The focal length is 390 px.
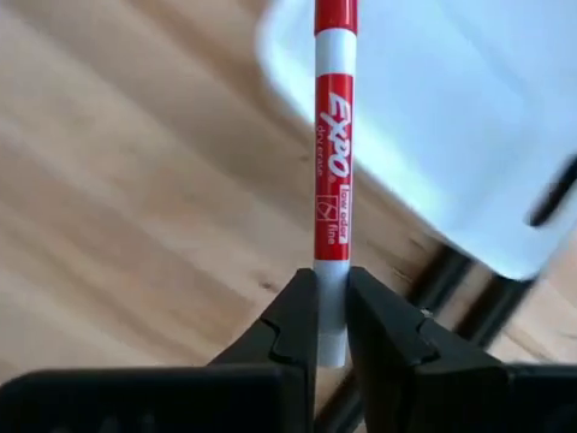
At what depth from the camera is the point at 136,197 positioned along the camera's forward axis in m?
0.239

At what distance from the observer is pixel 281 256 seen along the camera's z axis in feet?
0.870

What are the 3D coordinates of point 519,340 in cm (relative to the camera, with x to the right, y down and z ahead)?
(19.1, 10.3, 31.5)

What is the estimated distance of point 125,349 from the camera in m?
0.251

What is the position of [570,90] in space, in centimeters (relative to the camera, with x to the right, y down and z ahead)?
(17.7, -7.9, 23.9)

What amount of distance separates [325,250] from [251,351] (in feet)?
0.137

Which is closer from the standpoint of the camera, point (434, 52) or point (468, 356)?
point (468, 356)

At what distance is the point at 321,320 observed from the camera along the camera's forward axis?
3.90 inches

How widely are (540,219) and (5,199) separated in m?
0.321

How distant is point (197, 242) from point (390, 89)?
162 mm

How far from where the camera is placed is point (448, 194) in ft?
0.908

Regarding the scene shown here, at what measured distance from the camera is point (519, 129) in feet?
0.919

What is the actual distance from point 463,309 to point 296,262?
134 millimetres

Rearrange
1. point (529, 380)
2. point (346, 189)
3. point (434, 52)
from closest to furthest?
1. point (529, 380)
2. point (346, 189)
3. point (434, 52)

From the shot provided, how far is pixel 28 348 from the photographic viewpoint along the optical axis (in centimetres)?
23.7

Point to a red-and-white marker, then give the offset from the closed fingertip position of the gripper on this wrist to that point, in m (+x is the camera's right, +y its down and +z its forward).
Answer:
(331, 181), offset (-0.002, -0.028, -0.011)

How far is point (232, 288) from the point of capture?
261mm
